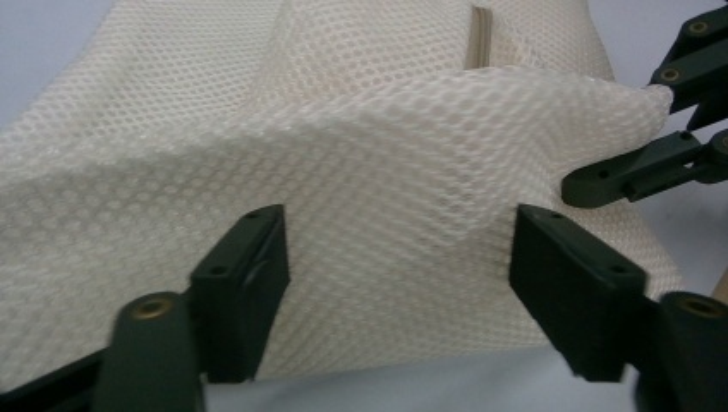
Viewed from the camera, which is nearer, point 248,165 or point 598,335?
point 598,335

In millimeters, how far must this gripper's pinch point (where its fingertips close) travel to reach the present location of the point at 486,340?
45

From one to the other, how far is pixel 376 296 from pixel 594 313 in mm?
52

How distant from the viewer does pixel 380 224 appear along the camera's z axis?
0.315ft

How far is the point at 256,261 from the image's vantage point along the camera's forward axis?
74 millimetres

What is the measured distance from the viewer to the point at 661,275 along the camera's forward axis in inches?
6.01

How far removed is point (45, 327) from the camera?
9.5 cm

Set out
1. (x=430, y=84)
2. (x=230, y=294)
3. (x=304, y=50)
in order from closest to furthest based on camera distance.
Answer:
(x=230, y=294) < (x=430, y=84) < (x=304, y=50)

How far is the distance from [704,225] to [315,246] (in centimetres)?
23.7

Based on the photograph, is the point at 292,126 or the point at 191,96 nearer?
the point at 292,126

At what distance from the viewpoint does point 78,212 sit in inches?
3.75

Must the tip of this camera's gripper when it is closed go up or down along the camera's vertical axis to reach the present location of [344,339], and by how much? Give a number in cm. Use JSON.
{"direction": "down", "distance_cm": 3.0}

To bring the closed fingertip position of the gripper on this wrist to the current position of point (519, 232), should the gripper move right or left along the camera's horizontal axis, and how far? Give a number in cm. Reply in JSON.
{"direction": "right", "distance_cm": 2.9}

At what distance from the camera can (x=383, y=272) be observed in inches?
3.89

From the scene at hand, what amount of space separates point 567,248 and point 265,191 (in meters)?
0.072

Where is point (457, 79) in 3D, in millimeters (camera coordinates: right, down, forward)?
(23, -31, 92)

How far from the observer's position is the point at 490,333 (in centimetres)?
11.5

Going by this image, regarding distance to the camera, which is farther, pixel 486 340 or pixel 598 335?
pixel 486 340

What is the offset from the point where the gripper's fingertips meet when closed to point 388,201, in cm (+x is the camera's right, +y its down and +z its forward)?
(-0.3, -0.9, -1.9)

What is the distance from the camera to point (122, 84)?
6.20 inches

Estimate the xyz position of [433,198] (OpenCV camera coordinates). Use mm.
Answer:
(18, -2, 94)

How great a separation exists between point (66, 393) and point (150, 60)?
0.156 metres

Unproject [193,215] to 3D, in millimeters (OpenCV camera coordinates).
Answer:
(-46, 2, 100)

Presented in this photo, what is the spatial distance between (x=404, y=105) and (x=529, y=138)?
37mm

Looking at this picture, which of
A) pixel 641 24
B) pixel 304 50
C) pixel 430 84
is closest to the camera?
pixel 430 84

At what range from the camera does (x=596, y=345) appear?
0.212ft

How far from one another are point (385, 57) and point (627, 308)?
116 millimetres
